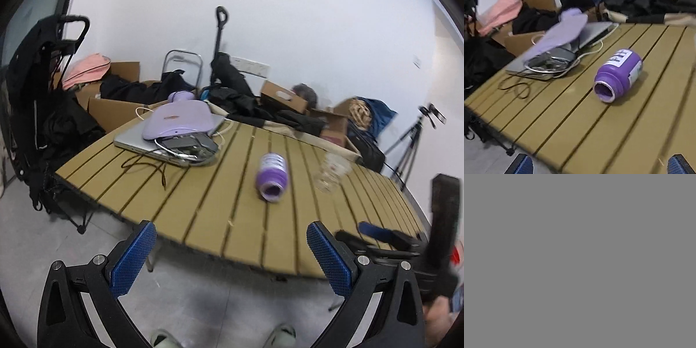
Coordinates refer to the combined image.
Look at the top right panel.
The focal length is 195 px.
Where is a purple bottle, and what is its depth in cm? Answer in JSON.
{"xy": [617, 75], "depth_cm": 31.5}
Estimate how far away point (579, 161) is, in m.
0.267
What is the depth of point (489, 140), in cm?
109.9
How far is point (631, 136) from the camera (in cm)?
27.9
